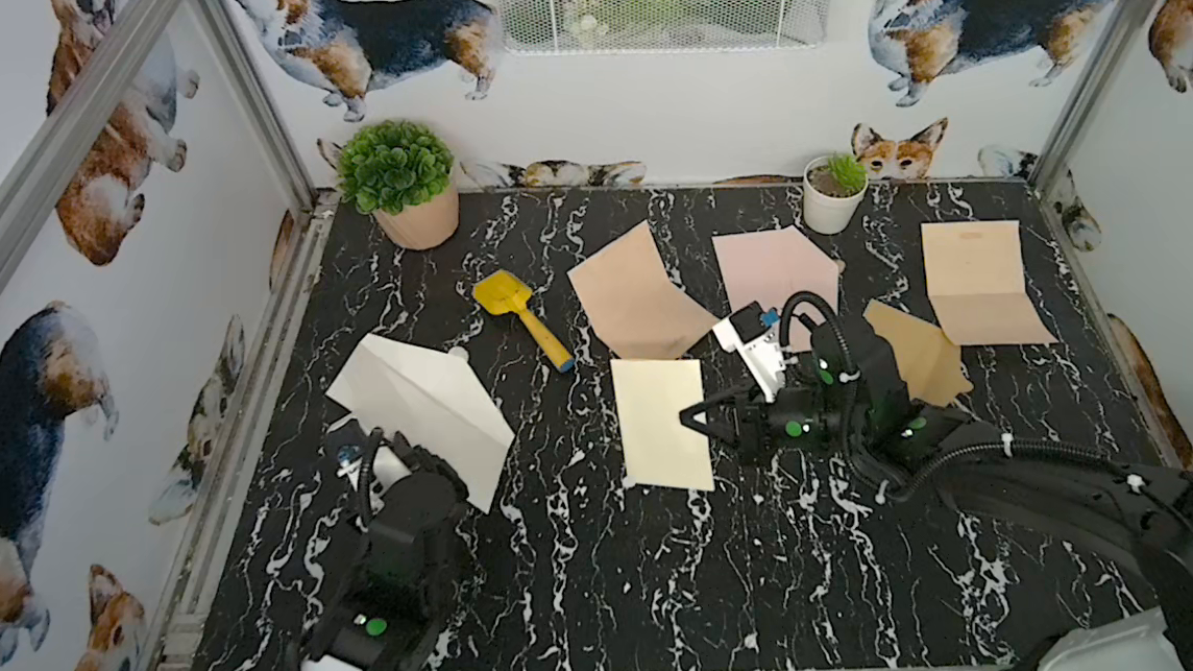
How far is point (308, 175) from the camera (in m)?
1.240
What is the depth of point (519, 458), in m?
0.953
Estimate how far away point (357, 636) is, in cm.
61.0
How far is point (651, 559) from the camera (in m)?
0.873
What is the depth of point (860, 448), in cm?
67.9
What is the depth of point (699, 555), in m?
0.874
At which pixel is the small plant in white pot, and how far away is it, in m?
(834, 184), 1.131 m
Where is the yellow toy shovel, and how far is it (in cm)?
(503, 292), 108.9 cm
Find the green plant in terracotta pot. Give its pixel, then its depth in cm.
(397, 173), 103.6 cm
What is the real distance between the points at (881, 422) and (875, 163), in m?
0.672
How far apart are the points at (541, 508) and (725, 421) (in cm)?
24.9
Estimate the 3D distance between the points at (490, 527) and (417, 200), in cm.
43.5
